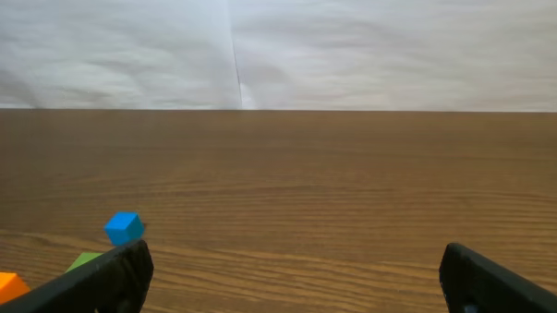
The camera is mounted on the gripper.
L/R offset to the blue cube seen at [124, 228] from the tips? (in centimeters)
19.0 centimeters to the left or so.

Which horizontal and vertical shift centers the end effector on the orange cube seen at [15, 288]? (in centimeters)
Roughly 20.3 centimeters to the left and 10.9 centimeters down.

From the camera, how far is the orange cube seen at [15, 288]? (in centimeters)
Depth: 21.8 centimeters.

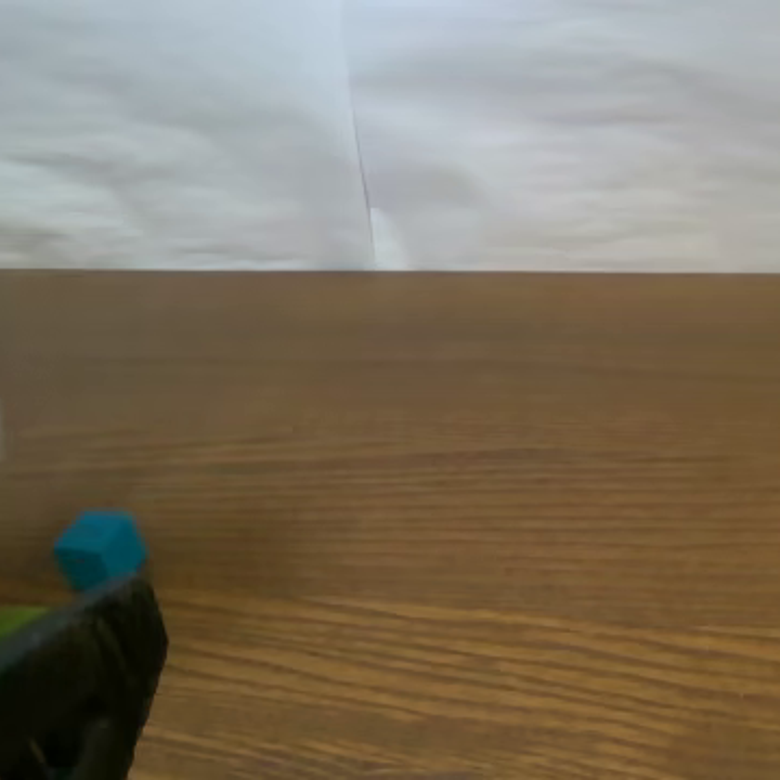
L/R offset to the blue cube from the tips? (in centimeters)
19.0 centimeters to the left or so.

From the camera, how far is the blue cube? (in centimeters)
Depth: 32.9 centimeters.

